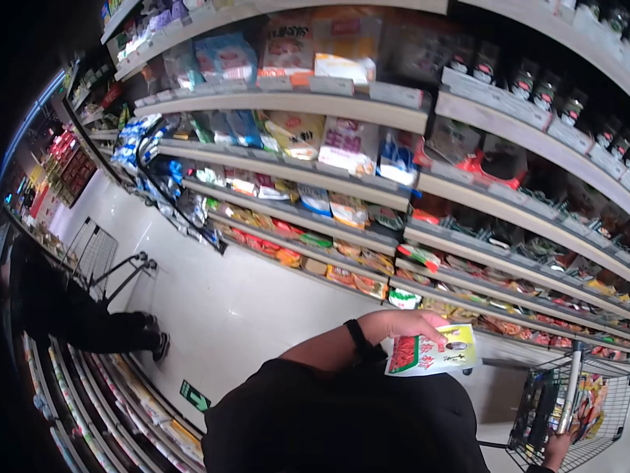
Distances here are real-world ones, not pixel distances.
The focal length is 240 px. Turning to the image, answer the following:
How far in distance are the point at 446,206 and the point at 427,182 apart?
0.195 m

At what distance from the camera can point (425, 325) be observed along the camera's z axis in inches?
13.83

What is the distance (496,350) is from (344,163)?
153.0 cm

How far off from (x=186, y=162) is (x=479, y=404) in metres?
2.391

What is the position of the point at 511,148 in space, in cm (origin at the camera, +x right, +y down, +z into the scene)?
(43.0, -21.1, 38.3)

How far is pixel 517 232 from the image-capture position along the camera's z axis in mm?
520

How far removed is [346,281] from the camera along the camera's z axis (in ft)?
4.511

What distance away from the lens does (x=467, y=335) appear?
1.085ft

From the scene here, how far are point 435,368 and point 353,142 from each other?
0.524 m

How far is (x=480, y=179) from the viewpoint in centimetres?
41.5

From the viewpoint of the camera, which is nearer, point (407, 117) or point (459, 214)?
point (407, 117)

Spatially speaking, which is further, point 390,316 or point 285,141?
point 285,141

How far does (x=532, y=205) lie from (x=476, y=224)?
8.18 inches

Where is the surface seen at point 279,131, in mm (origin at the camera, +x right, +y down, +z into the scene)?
(-104, -274, 593)

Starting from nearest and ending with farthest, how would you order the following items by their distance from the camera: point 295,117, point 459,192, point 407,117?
point 407,117
point 459,192
point 295,117

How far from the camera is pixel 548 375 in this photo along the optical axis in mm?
550

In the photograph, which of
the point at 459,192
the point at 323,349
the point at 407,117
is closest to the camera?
the point at 407,117

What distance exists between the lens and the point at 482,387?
42.32 inches

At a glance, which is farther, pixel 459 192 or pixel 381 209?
pixel 381 209

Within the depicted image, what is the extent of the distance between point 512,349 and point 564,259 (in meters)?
1.086

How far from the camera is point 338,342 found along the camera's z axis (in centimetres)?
40.1

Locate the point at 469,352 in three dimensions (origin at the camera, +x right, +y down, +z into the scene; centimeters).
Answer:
(23.6, 18.7, 29.1)

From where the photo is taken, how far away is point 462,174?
423mm
